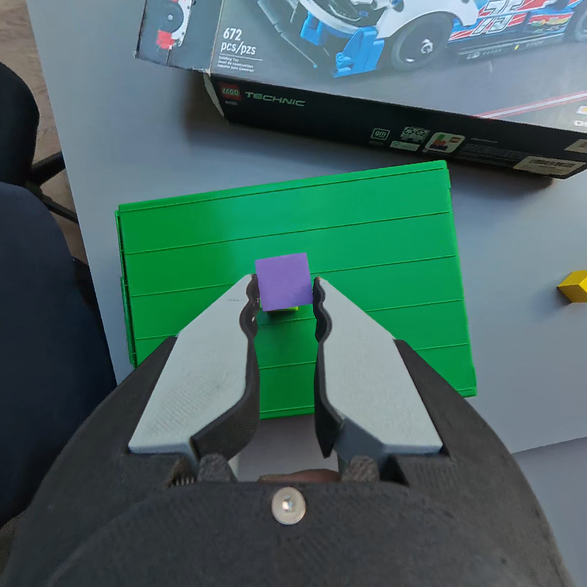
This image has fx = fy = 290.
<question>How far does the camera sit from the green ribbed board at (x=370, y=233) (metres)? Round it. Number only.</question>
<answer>0.23</answer>
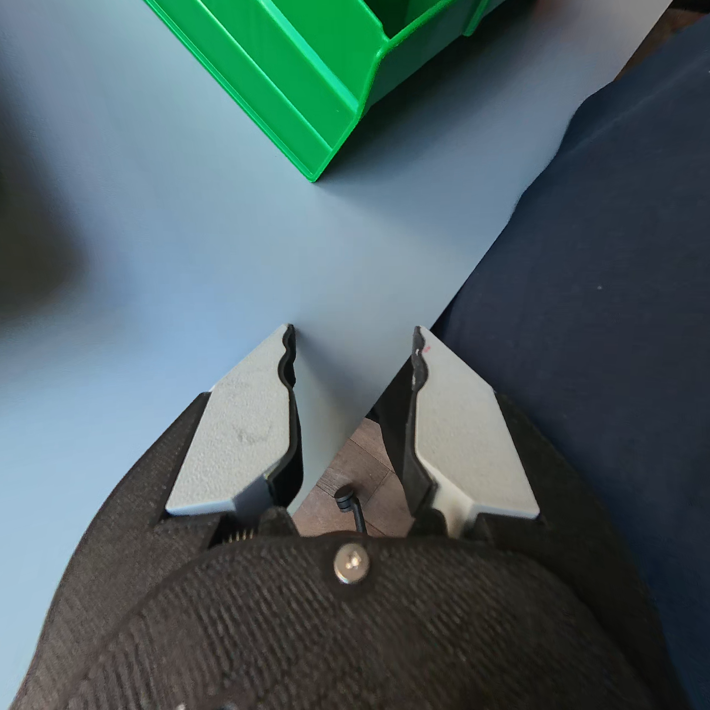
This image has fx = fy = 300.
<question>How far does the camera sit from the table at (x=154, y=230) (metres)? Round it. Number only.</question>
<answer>0.14</answer>
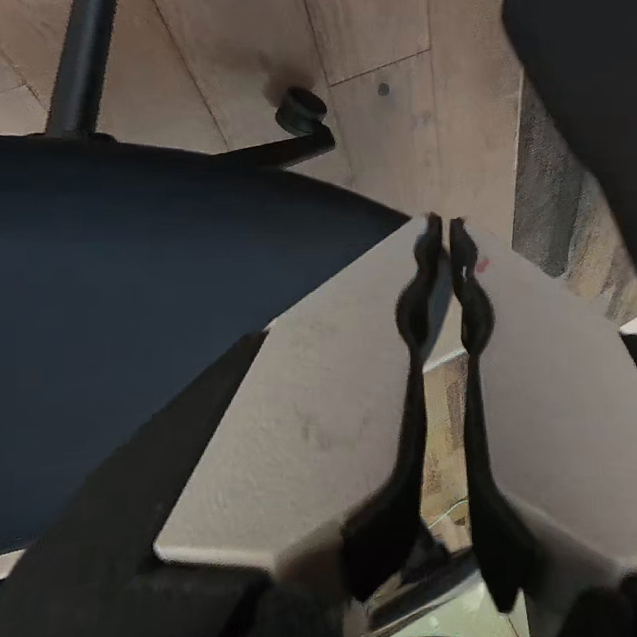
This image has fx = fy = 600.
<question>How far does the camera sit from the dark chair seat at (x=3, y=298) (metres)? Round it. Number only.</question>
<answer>0.36</answer>
